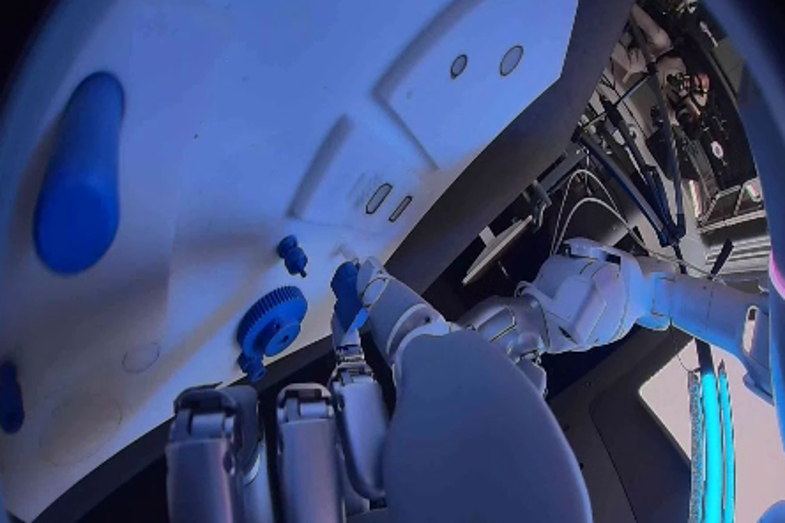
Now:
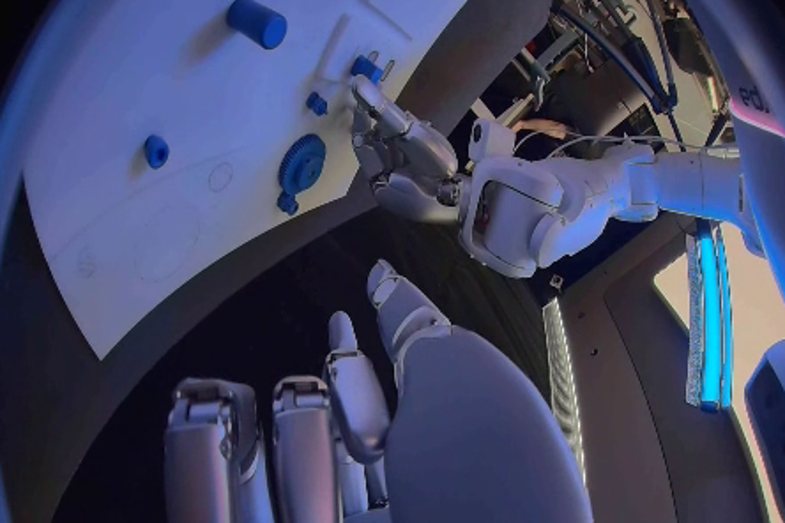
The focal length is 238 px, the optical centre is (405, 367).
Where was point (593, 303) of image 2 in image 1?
[578, 415]
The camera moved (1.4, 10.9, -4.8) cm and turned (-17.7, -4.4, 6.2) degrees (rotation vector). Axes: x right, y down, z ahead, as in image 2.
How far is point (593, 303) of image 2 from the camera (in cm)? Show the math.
Same point in image 1: (578, 415)
Lens distortion: too large to triangulate
Depth by eye ≈ 210.0 cm
